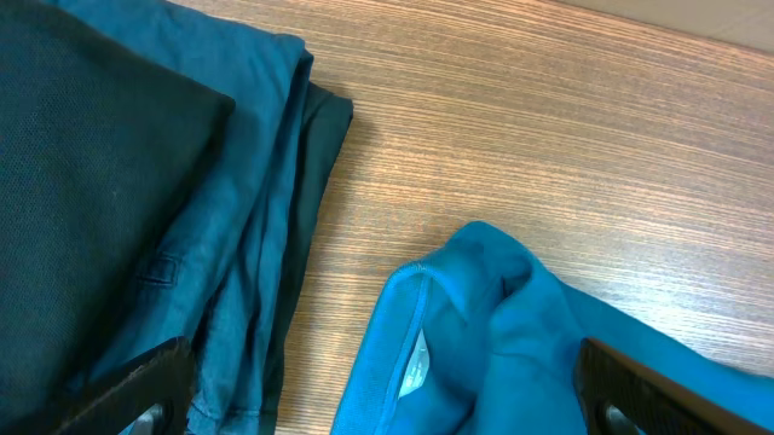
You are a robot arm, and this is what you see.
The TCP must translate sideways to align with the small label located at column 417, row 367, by 2 centimeters to the right.
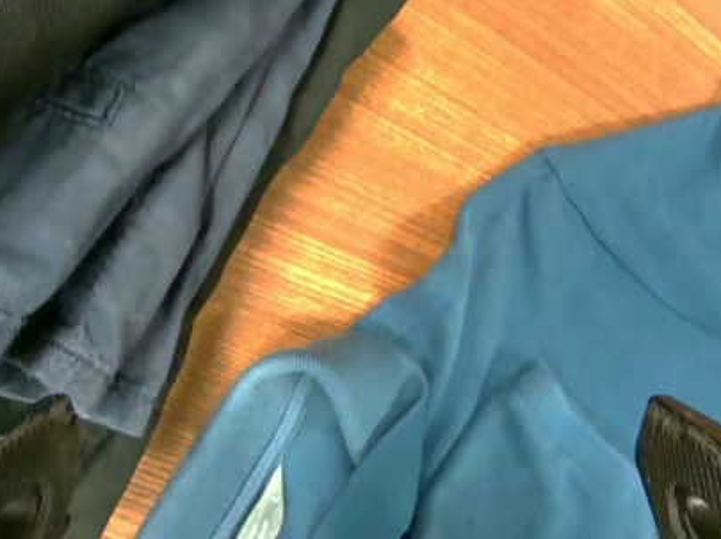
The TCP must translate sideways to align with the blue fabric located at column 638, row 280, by 15 centimeters to the right.
